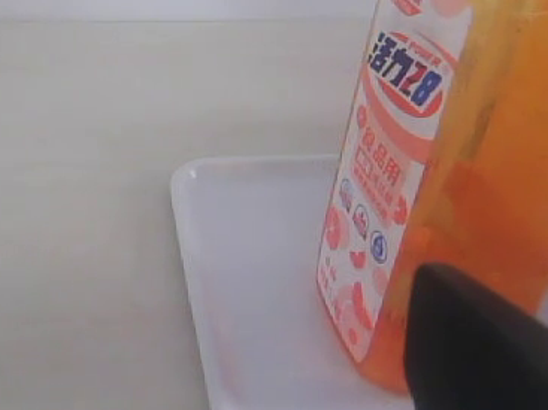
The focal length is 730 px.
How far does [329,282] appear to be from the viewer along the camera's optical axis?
37.6 centimetres

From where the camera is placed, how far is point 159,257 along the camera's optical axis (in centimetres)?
41.6

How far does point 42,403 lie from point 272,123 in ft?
0.947

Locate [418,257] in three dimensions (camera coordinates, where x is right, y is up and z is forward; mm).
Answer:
(57, -20, 303)

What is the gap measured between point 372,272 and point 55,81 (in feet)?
1.166

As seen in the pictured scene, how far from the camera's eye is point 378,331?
1.098 ft

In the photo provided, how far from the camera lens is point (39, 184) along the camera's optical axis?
0.459 m

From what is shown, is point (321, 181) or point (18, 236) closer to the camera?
point (18, 236)

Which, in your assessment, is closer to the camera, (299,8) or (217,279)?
(217,279)

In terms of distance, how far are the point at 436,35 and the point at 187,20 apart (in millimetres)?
465

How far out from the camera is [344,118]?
1.869ft

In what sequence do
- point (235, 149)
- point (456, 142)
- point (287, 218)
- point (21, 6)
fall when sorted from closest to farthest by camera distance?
point (456, 142)
point (287, 218)
point (235, 149)
point (21, 6)

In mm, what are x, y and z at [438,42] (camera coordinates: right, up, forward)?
(57, 57, 260)

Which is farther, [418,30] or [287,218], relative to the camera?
[287,218]

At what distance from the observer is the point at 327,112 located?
1.883ft

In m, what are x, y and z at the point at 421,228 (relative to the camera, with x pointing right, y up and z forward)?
(0.056, -0.009, 0.293)

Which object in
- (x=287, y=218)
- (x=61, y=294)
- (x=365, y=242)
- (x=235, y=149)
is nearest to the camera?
(x=365, y=242)

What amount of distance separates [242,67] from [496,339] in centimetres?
54.7

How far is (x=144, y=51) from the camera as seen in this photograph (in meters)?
0.638

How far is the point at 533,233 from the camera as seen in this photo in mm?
297

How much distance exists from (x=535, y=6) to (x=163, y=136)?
32.6cm

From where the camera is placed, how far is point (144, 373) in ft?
1.145

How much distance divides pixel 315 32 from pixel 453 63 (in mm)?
465
